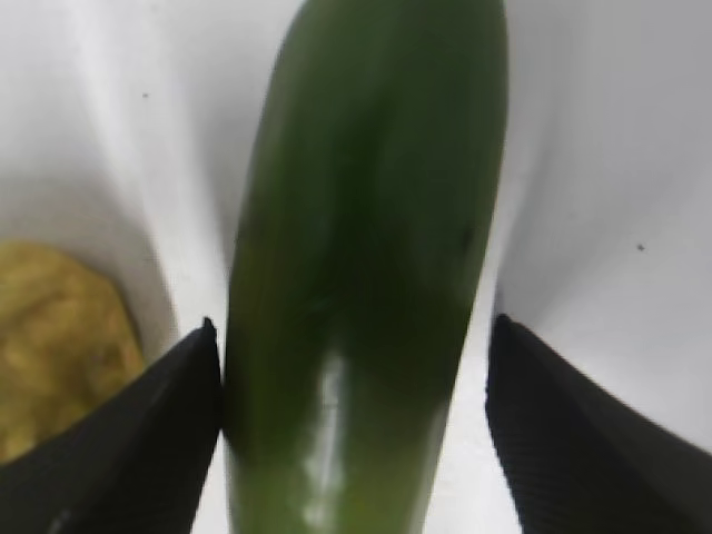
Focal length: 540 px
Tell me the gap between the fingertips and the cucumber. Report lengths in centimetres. Approx. 5.2 centimeters.
